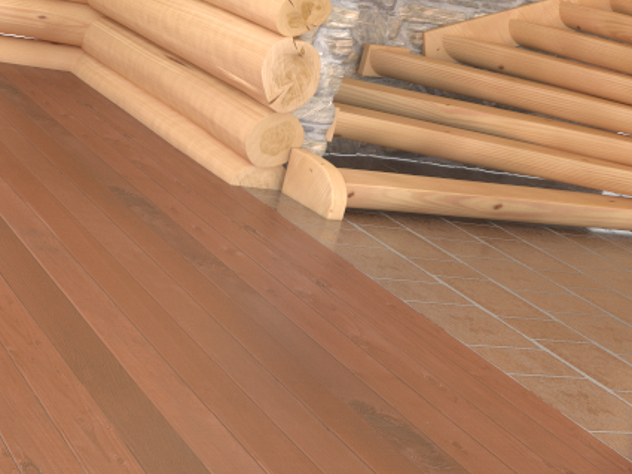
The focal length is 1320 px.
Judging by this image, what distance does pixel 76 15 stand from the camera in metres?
10.0

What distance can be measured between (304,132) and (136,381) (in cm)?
352

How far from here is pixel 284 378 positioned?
4.78m

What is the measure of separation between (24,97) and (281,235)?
2797 millimetres

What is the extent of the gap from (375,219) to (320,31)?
43.7 inches

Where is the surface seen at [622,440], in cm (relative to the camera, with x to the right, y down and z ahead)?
(112, 76, 504)

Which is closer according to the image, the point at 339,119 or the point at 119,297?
the point at 119,297

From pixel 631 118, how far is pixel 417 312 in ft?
11.9

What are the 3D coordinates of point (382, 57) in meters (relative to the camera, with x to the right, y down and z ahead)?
(0.44, -1.21, 9.09)

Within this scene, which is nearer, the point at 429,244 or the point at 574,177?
the point at 429,244

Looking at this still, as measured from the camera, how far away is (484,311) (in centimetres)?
631

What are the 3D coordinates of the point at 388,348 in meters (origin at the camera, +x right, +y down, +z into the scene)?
(0.29, 0.45, 5.42)

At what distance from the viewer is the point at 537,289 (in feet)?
22.8

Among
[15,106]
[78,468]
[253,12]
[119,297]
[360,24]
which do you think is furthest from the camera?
[360,24]

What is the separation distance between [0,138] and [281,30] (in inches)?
66.7

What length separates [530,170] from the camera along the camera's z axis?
8.63m

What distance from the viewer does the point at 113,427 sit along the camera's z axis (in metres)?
4.00

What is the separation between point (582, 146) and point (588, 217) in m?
0.63

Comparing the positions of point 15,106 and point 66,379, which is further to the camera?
point 15,106

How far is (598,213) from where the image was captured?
28.1 feet

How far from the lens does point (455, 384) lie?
5.19m

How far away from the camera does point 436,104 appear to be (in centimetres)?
871

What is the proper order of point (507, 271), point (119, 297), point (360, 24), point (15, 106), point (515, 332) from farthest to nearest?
point (360, 24) → point (15, 106) → point (507, 271) → point (515, 332) → point (119, 297)
